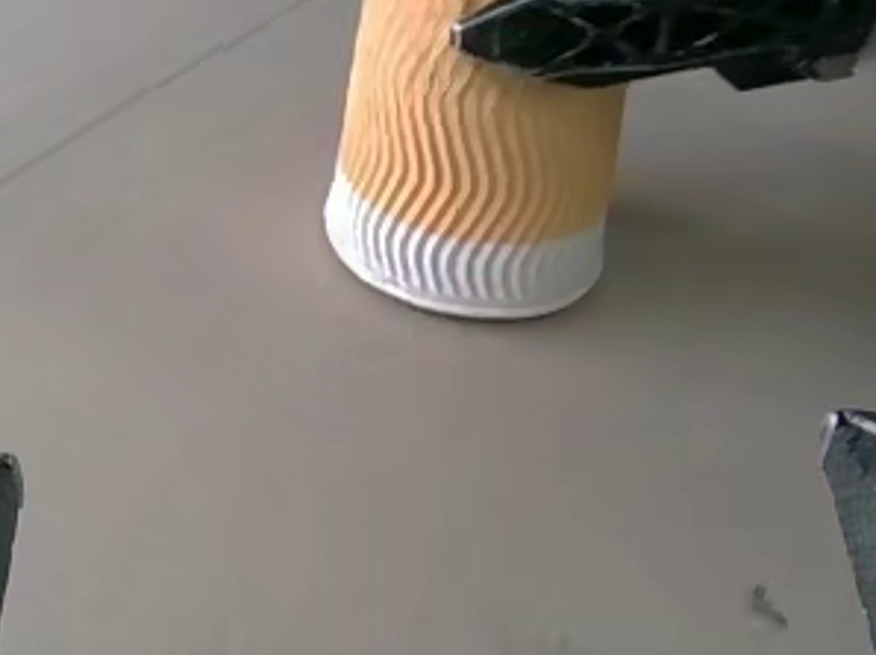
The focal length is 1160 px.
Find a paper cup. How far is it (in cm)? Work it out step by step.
Pixel: (471, 189)
Edge pixels: (352, 64), (620, 101)
Span in pixels = sqrt((620 - 352)^2 + (101 - 64)^2) = 271 px
Actual span ≈ 6.1 cm
Distance = focal length * actual span / span in pixels = 1160 * 6.1 / 271 = 26.1 cm
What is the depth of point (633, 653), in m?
0.206
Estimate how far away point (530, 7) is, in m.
0.231
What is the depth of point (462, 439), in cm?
24.5
